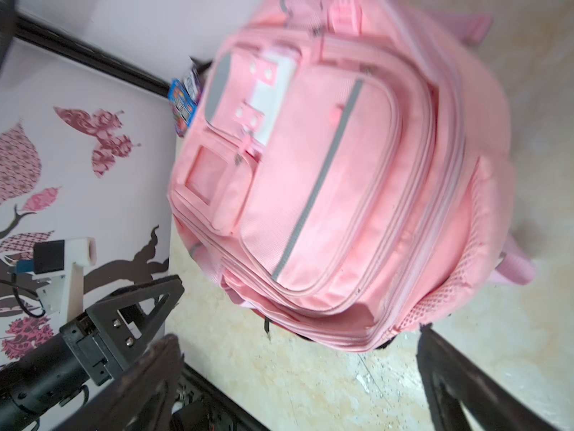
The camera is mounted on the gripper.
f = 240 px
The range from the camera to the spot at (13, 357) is 555 millimetres.
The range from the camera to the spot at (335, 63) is 254 millimetres.
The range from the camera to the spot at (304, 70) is 273 millimetres.
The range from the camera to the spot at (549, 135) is 206 millimetres.
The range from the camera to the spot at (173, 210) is 423 millimetres.
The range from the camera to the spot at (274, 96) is 304 millimetres.
